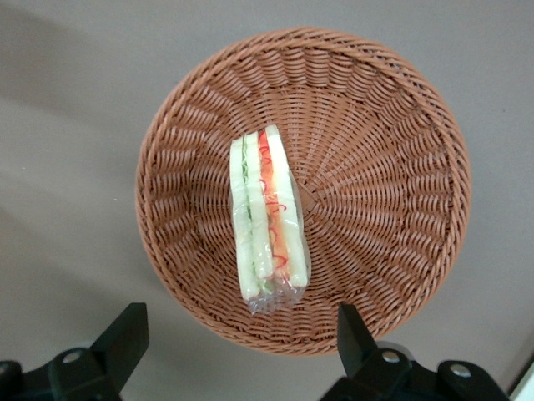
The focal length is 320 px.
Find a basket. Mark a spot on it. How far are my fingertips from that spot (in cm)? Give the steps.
Where the fingertips would meet: at (245, 308), depth ≈ 16.3 cm
Basket: at (373, 141), depth ≈ 30.9 cm
Ahead = object depth − fingertip depth = 30.9 − 16.3 = 14.6 cm
Right of the fingertips ≈ 11.2 cm
Down from the fingertips ≈ -11.3 cm
Total distance = √(ahead² + right² + down²) = √(14.6² + 11.2² + (-11.3)²) = 21.6 cm
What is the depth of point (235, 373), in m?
0.387
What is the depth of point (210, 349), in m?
0.382
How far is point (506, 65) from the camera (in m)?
0.301
